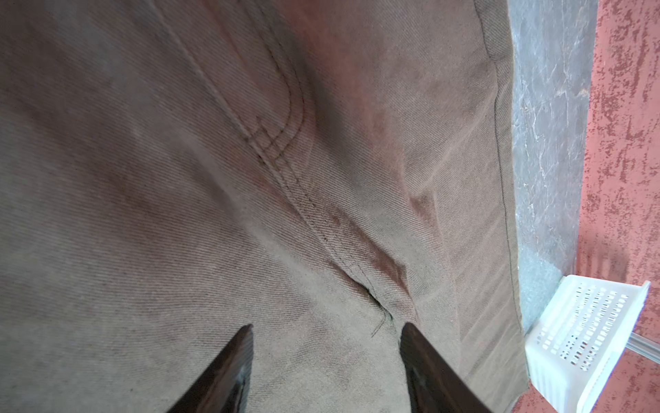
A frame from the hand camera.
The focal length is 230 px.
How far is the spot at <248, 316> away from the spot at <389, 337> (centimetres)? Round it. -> 12
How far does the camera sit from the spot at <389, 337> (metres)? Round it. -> 0.20
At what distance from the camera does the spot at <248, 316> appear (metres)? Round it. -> 0.14
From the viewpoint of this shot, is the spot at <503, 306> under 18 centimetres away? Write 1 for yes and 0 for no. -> 0
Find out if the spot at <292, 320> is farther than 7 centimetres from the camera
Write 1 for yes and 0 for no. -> 1
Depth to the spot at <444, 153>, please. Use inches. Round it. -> 7
